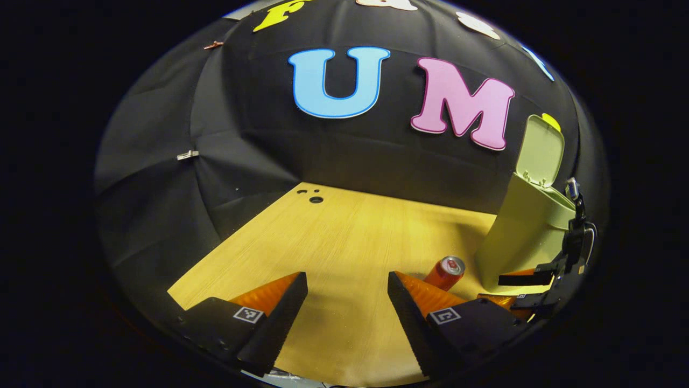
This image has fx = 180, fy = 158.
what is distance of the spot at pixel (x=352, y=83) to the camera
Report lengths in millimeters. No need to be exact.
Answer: Close to 425 mm.
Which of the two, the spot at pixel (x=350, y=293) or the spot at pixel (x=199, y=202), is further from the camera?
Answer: The spot at pixel (x=199, y=202) is further away.
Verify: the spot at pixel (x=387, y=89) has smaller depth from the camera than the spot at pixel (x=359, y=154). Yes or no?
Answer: Yes
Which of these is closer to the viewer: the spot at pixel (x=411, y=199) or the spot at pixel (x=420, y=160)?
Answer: The spot at pixel (x=420, y=160), by the look of it.
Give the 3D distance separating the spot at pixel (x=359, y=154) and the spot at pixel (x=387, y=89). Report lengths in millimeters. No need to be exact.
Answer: approx 280 mm
